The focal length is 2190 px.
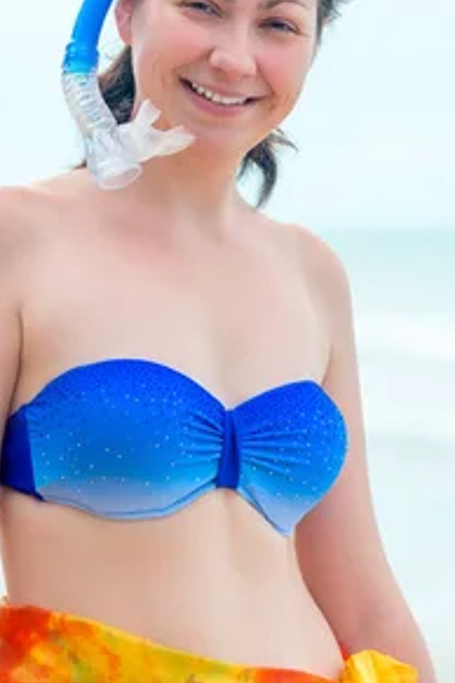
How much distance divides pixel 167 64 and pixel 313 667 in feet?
2.16

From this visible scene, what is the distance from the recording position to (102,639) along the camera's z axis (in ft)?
7.09

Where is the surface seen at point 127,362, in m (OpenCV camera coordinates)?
(-0.10, 0.02, 2.20)

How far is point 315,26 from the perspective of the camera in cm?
241

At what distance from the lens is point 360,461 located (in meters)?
2.54

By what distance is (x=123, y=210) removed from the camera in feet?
7.72

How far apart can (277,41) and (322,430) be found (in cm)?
42

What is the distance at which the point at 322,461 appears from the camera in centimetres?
235

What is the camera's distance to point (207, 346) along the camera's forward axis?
2303mm

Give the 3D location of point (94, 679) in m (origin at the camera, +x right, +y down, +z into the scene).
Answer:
(-0.13, 0.34, 2.17)

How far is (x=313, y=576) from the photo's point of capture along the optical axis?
255 centimetres

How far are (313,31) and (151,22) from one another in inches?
7.3

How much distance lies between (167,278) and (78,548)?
1.03 feet

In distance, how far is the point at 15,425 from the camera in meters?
2.20

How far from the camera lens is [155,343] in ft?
7.37

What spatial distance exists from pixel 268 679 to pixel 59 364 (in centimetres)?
39

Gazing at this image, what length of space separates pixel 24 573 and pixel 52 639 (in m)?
0.08

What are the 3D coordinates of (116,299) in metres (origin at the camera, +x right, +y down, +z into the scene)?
(-0.11, -0.04, 2.24)
